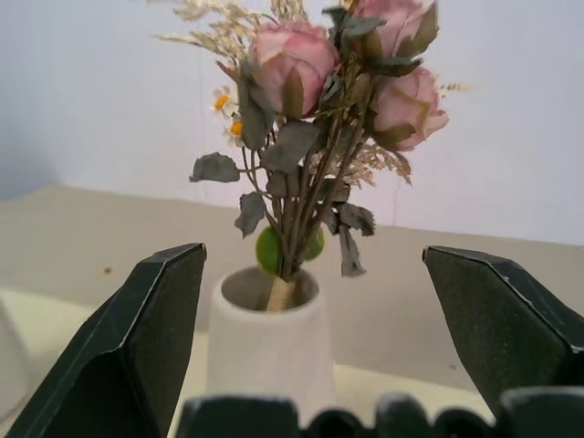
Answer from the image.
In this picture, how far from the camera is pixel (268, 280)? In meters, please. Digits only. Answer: 0.200
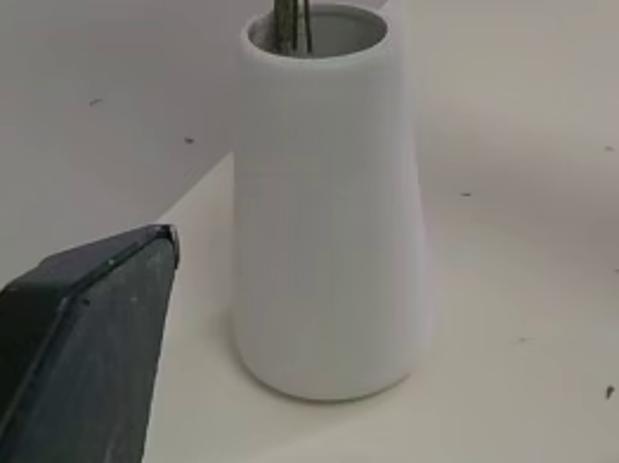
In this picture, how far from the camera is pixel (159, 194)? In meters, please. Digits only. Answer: 0.486
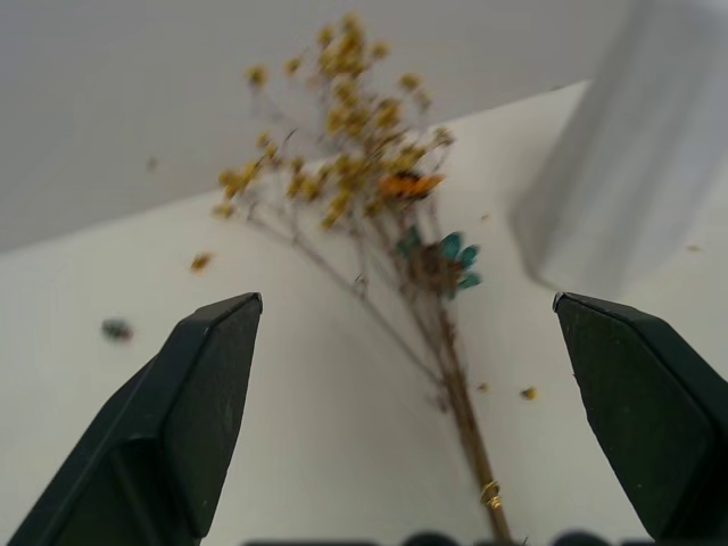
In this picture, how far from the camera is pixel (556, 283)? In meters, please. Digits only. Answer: 0.244
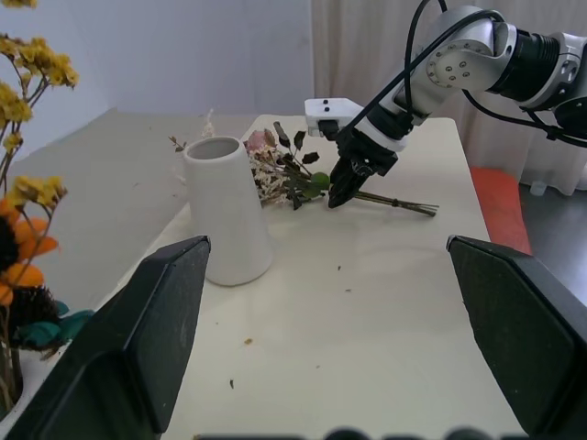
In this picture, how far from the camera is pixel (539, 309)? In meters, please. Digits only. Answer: 0.066
